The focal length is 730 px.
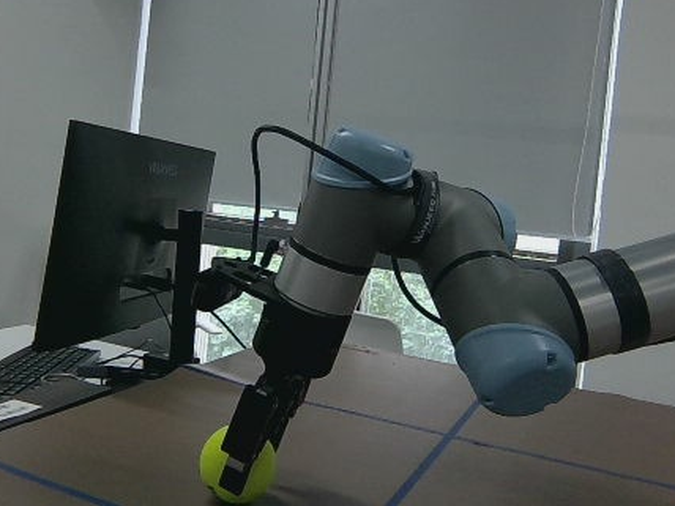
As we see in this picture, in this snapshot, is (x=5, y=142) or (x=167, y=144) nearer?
(x=167, y=144)

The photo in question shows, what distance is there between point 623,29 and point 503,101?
41.9 centimetres

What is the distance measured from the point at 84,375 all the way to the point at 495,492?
2.478ft

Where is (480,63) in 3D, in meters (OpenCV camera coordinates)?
(0.480, -0.638, 2.466)

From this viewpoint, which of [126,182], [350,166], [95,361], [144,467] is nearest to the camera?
[350,166]

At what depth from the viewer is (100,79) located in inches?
102.87

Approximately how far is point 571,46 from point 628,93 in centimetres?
23.5

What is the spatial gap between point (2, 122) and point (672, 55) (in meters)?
2.09

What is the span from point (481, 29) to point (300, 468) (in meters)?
2.02

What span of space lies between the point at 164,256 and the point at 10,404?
391 millimetres

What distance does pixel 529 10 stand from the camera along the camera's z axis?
7.907 feet

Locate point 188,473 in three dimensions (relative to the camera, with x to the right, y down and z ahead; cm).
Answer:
(-14.4, 21.3, 71.3)

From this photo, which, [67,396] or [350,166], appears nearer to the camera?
[350,166]

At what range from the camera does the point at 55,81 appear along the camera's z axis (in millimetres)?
2410

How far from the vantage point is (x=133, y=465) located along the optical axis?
718 millimetres

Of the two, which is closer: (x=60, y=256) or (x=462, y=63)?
(x=60, y=256)

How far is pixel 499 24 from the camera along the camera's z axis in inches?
96.09

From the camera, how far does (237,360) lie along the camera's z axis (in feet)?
3.81

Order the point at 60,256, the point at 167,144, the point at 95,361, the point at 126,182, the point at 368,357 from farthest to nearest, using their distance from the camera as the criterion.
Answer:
1. the point at 95,361
2. the point at 368,357
3. the point at 167,144
4. the point at 126,182
5. the point at 60,256

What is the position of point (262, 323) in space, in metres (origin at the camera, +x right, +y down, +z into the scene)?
(-0.064, 0.060, 0.626)

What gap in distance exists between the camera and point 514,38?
2.43 metres

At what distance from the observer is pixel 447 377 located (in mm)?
1217

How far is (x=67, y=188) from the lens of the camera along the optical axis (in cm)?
94.1
